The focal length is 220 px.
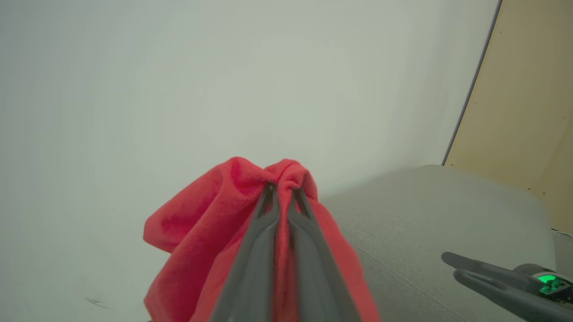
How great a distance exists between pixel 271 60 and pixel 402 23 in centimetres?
51.2

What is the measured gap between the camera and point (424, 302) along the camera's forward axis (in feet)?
1.235

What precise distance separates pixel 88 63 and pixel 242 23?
0.827 feet

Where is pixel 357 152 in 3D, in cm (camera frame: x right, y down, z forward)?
(26.5, -6.7, 81.0)

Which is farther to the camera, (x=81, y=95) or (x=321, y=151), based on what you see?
(x=321, y=151)

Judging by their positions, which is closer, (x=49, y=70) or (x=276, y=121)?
(x=49, y=70)

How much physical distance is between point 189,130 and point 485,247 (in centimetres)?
68.0

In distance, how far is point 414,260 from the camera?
0.432 m

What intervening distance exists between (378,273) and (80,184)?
0.552 meters

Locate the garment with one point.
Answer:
(192, 232)

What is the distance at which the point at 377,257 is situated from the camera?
17.77 inches

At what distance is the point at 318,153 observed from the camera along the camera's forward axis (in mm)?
690

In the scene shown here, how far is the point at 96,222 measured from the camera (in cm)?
36.7

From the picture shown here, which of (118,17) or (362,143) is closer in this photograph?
(118,17)

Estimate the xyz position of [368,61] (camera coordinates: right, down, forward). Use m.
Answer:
(0.254, -0.339, 0.668)

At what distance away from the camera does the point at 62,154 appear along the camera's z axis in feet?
1.002

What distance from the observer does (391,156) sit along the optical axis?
95.2cm

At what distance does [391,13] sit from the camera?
639 mm

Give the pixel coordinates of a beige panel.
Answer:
[528, 111]
